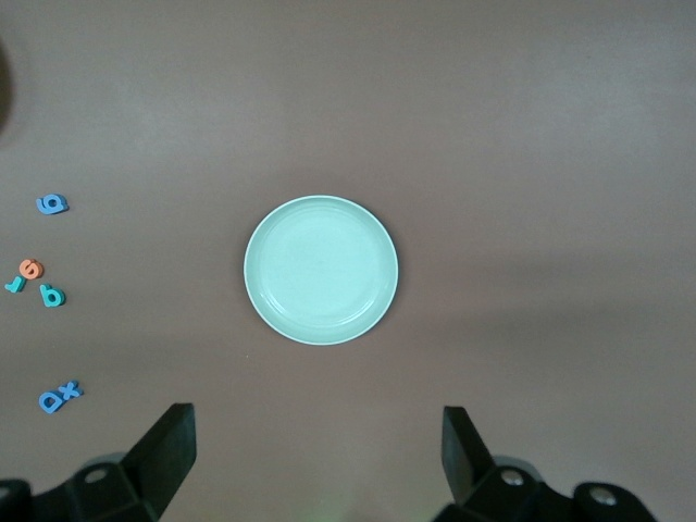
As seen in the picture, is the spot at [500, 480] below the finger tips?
Yes

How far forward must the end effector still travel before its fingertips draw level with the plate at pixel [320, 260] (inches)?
15.8 inches

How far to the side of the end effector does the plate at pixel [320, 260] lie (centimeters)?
Left 2.6 centimeters

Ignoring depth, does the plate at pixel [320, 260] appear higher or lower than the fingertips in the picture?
Higher

